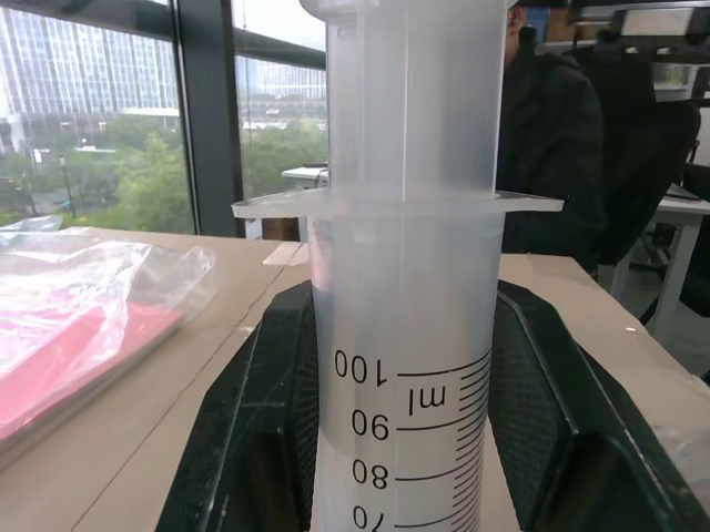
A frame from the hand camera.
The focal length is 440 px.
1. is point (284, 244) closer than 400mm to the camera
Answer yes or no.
no
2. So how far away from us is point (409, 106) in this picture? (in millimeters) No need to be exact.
70mm
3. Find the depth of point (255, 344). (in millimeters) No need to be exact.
73mm
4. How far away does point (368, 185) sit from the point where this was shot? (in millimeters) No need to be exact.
73mm
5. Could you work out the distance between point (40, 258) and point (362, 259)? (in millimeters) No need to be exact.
459mm
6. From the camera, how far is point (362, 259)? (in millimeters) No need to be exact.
75mm
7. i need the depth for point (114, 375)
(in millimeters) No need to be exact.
306mm
